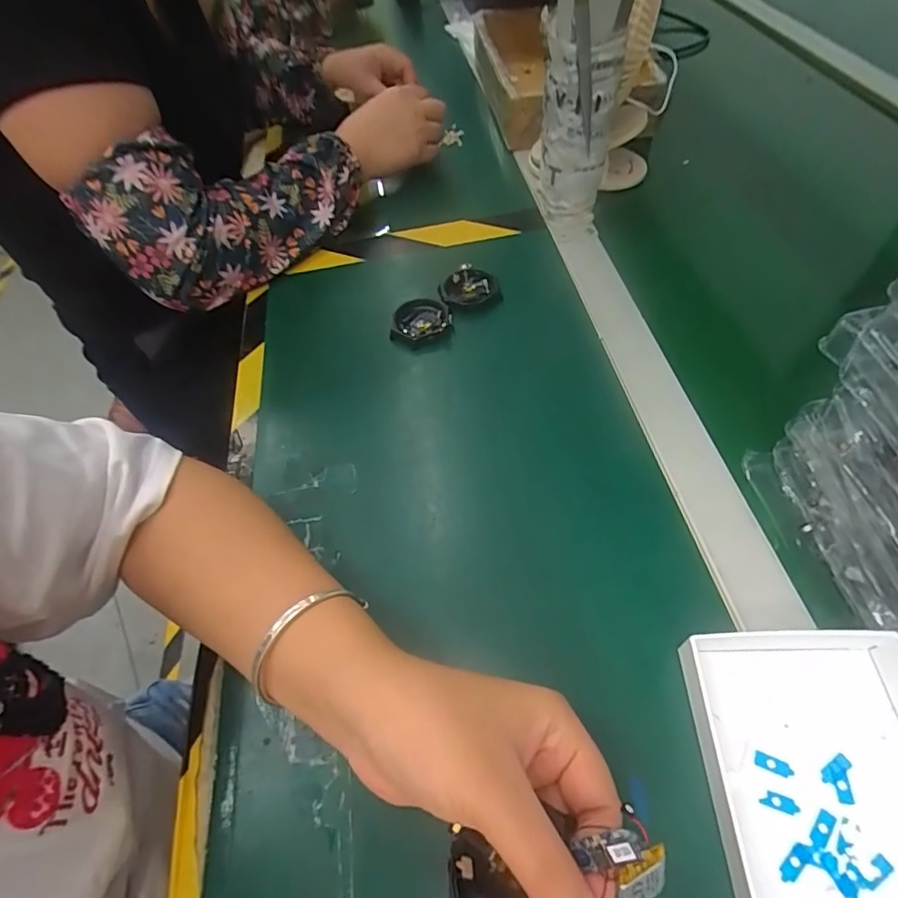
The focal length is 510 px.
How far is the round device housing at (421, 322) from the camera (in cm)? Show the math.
Edge pixels: (392, 321), (452, 322)
Physical size: about 5.1 cm
Size in pixels = sqrt((452 - 392)^2 + (322 - 321)^2) = 60 px
Depth = focal length * physical size / size in pixels = 510 * 5.1 / 60 = 43.4 cm
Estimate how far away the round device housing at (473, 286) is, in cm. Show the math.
Edge pixels: (438, 289), (500, 289)
Physical size: about 5.6 cm
Size in pixels = 500 - 438 = 62 px
Depth = focal length * physical size / size in pixels = 510 * 5.6 / 62 = 46.1 cm
